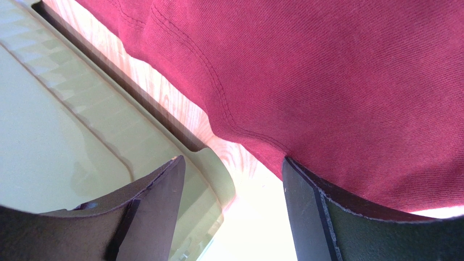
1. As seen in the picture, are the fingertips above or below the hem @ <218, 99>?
Below.
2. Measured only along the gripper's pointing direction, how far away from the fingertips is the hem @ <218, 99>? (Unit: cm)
2.5 cm.
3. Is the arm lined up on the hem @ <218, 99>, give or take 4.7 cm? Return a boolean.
True
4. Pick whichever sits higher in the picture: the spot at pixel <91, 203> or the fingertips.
The fingertips.
